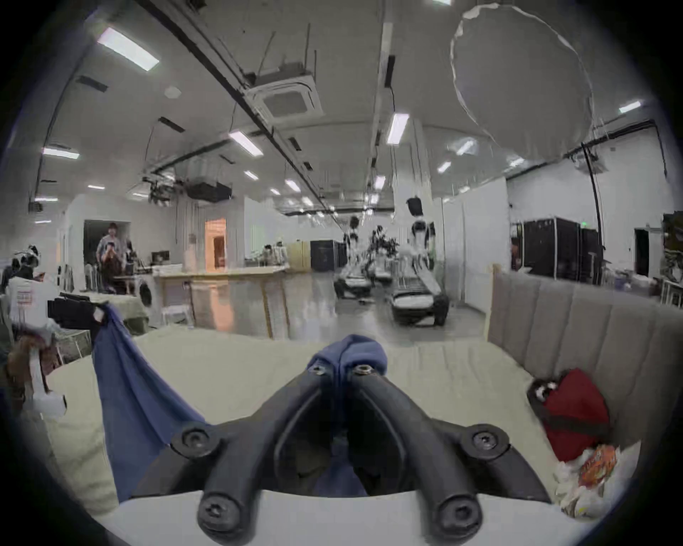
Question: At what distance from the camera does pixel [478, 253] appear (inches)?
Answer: 96.0 in from the camera.

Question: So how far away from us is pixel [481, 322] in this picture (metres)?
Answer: Somewhere near 2.122 m.

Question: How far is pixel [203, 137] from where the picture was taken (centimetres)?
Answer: 461.2 cm from the camera.

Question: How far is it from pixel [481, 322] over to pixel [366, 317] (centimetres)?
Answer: My estimate is 155.9 cm.

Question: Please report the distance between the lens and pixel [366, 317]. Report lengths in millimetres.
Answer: Pixel [366, 317] sits about 2719 mm away.

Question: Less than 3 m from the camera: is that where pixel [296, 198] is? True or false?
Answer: false

